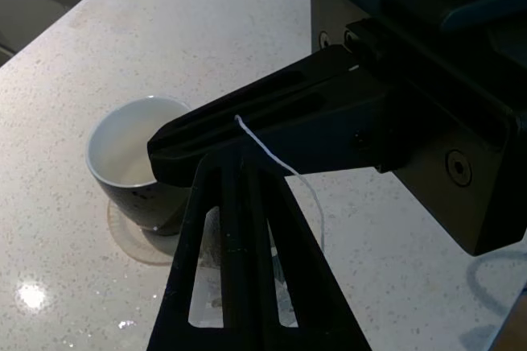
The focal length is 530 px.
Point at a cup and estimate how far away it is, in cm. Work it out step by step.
Position in the image: (150, 200)
Endpoints: (137, 224), (138, 99)
Size in pixels = sqrt((138 - 137)^2 + (224 - 99)^2) = 125 px
Actual size: about 10.1 cm
Depth = focal length * actual size / size in pixels = 530 * 10.1 / 125 = 42.8 cm
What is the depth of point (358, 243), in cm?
41.8
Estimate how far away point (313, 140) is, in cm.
15.6
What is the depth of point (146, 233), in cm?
46.8
